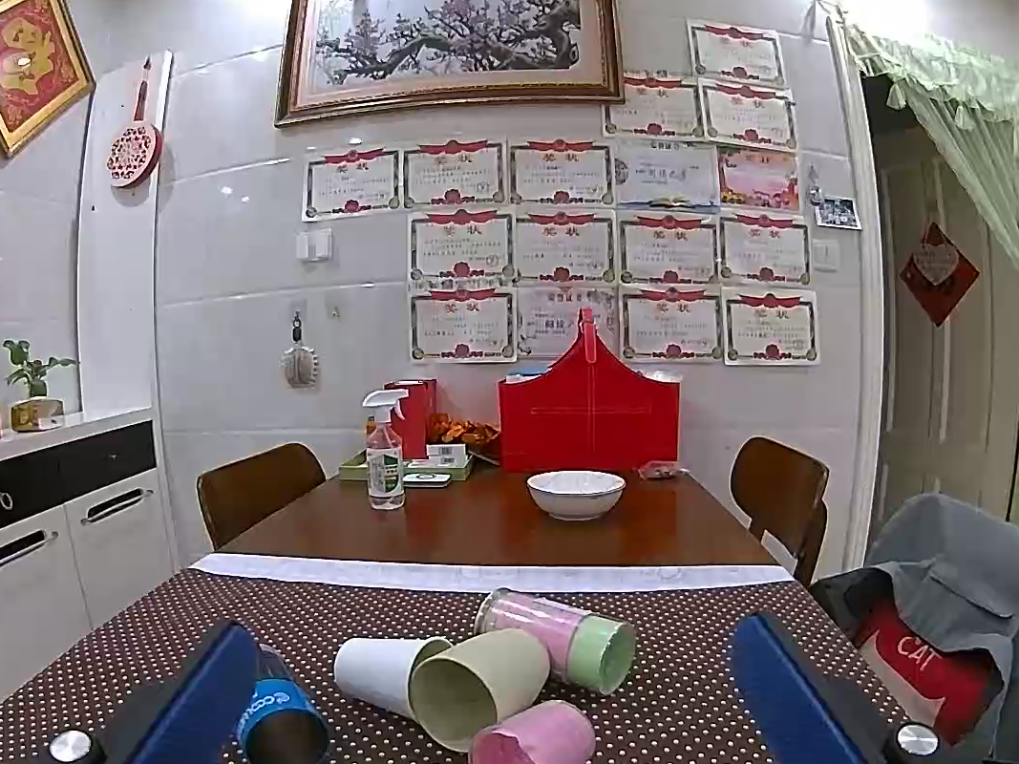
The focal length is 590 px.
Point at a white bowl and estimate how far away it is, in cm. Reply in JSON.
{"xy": [569, 495], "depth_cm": 94.3}
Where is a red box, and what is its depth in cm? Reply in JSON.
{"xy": [590, 413], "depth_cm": 130.8}
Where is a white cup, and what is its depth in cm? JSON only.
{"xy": [373, 671], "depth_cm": 43.9}
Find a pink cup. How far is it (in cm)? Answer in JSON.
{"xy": [532, 753], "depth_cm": 33.1}
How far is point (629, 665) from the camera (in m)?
0.493
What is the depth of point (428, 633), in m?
0.595
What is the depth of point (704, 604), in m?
0.639
